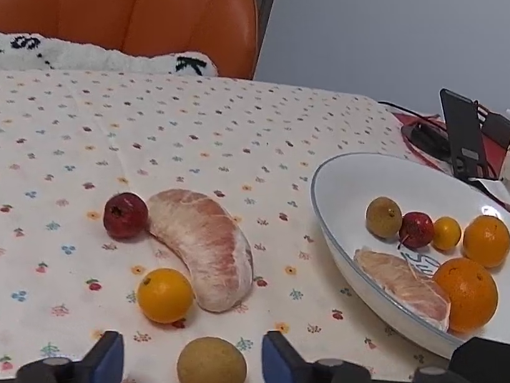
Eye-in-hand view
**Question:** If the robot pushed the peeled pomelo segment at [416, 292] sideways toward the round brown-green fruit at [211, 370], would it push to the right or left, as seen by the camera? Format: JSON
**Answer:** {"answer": "left"}

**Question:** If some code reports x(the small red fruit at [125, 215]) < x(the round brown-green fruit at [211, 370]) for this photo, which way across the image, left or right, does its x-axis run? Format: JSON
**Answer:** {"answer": "right"}

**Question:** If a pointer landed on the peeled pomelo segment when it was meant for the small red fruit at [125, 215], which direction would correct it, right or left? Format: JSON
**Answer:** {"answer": "left"}

